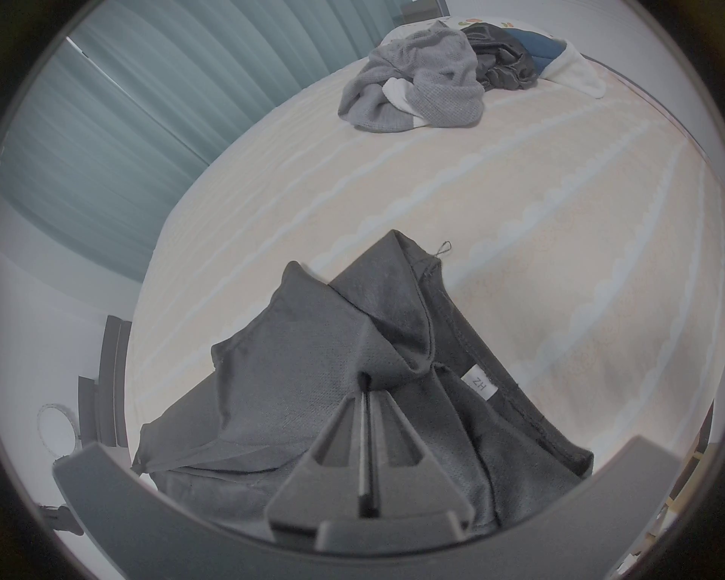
the spot at [324, 340] range from camera	13.3 cm.
the spot at [220, 434] range from camera	13.9 cm.
the spot at [196, 329] range from camera	23.1 cm.
